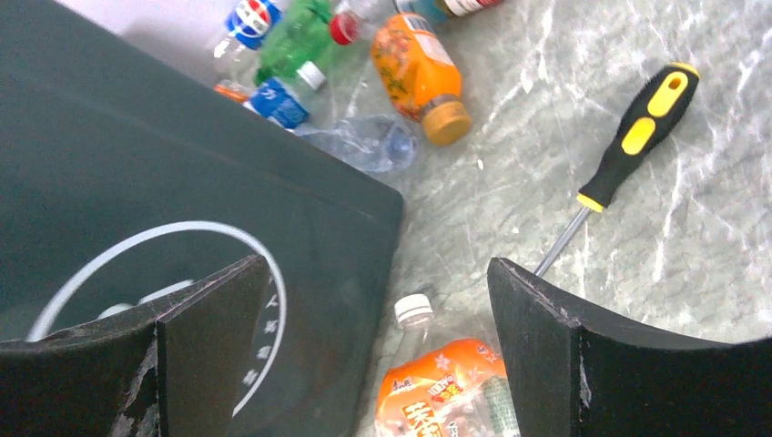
The way the white cap at (413, 305) must go, vertically in the frame, to land at the orange bottle at (419, 73) is up.
Considering only the image's vertical axis, the way the white cap at (413, 305) lies from the orange label at (438, 381) is up.
